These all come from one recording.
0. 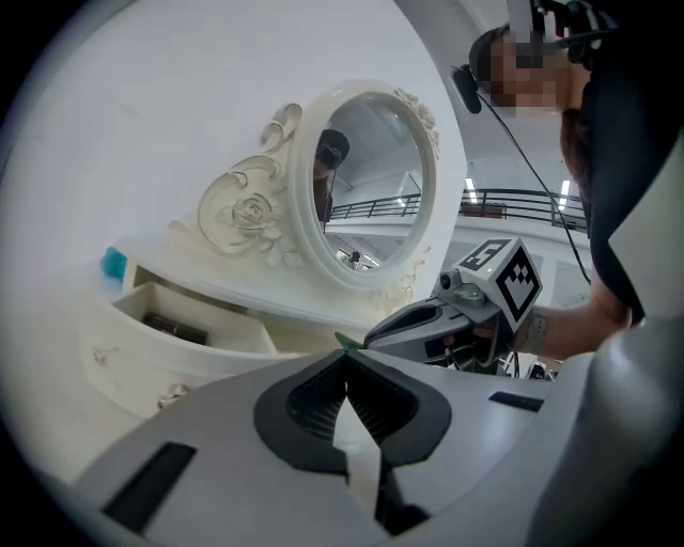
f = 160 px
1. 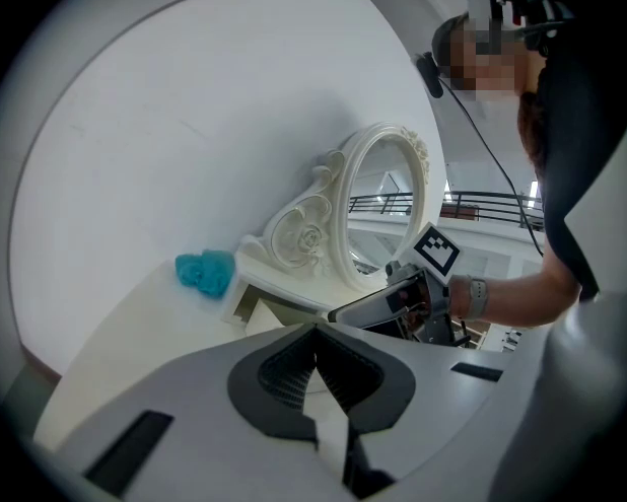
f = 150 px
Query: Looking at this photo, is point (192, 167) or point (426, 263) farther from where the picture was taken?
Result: Point (192, 167)
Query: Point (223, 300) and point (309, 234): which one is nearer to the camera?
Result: Point (223, 300)
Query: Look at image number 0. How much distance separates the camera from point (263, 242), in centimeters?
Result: 26.8cm
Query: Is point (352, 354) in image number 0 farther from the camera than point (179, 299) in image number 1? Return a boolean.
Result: False
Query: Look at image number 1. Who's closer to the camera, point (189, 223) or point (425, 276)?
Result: Point (425, 276)
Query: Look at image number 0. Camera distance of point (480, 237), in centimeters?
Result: 199.9cm
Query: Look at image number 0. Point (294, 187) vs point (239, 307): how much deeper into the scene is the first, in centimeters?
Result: 8.7cm
